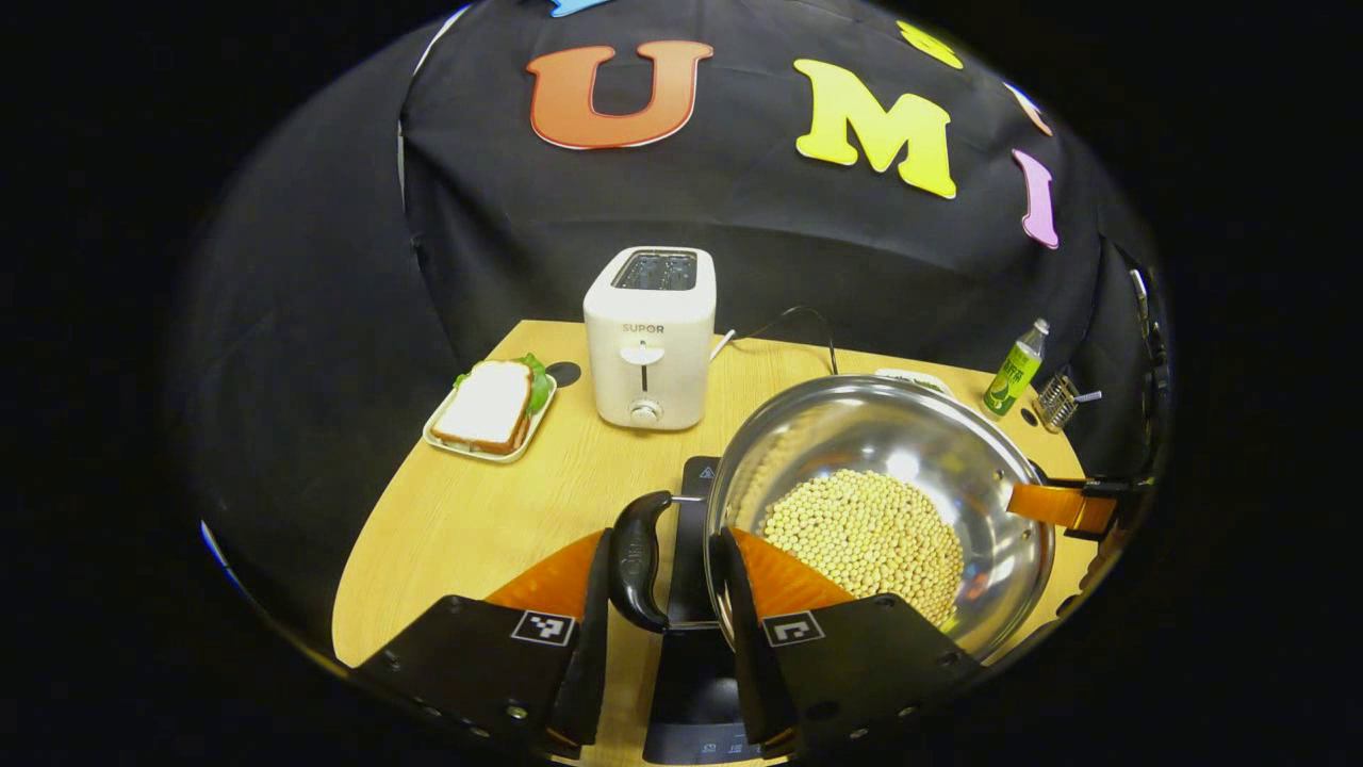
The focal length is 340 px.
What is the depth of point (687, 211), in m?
0.47
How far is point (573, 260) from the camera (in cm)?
51.7
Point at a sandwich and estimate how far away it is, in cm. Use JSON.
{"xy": [489, 404], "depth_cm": 31.5}
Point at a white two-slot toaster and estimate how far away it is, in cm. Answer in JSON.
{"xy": [649, 336], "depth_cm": 27.9}
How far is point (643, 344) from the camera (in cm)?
28.3
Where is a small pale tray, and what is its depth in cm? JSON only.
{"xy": [492, 457], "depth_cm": 29.0}
